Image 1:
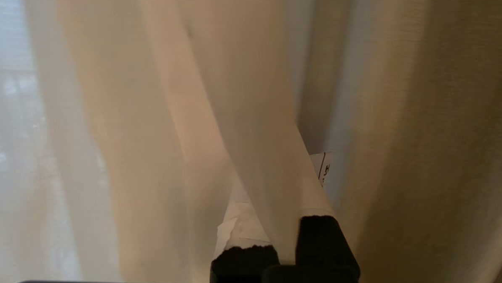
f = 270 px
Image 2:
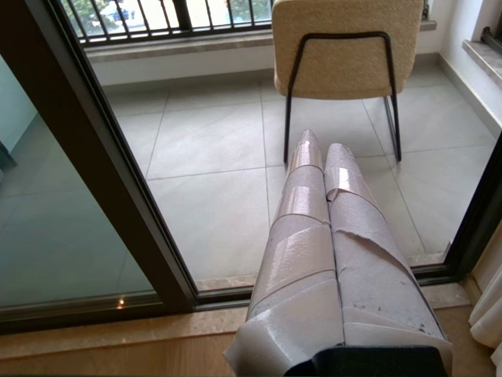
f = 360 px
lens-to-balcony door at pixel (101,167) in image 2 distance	79.1cm.
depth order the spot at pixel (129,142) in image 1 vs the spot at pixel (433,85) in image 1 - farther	The spot at pixel (129,142) in image 1.
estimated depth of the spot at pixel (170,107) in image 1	16.4cm.
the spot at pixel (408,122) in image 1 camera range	15.6cm.
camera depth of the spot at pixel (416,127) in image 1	15.5cm.
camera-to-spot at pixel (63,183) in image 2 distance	83.8cm.
